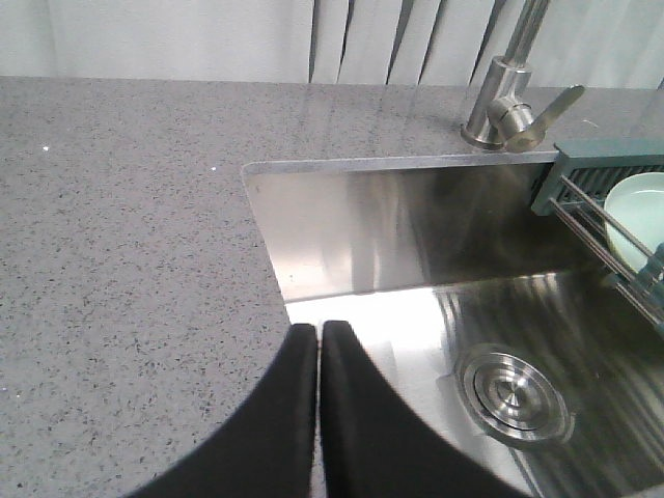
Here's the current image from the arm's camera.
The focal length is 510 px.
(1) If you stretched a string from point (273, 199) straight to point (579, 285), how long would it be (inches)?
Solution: 17.9 in
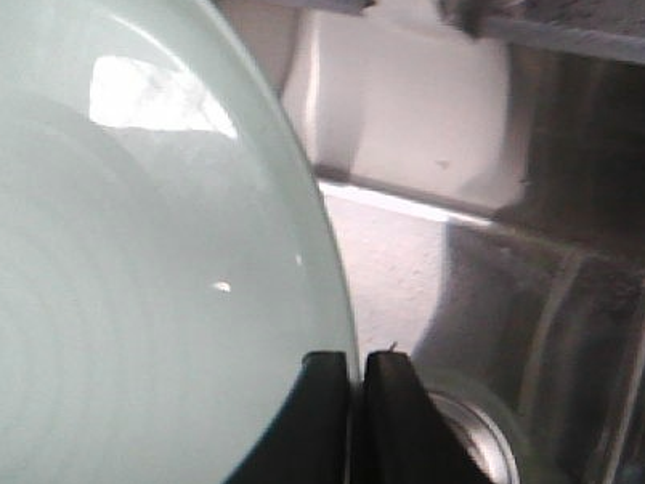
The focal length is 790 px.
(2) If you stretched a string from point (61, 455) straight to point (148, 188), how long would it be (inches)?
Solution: 2.4 in
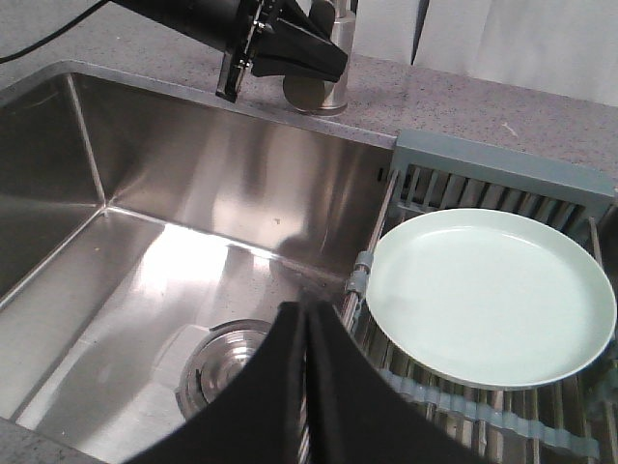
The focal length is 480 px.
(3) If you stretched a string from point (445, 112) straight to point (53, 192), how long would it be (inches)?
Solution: 18.1 in
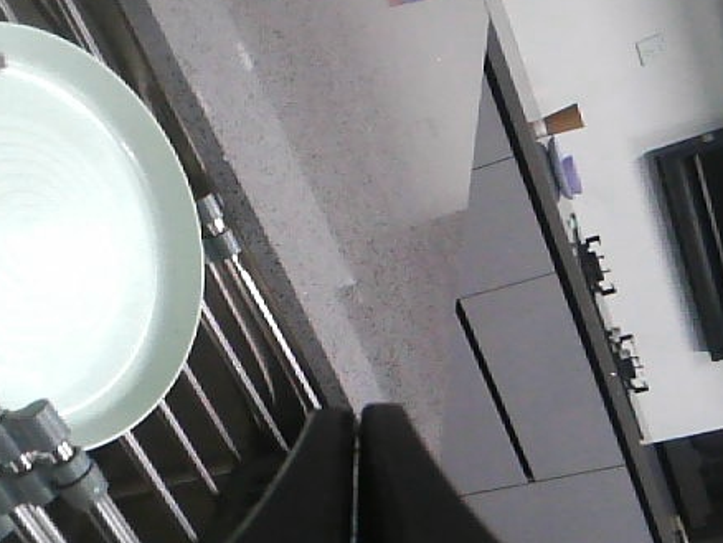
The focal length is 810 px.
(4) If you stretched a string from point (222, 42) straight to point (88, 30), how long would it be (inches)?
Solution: 4.4 in
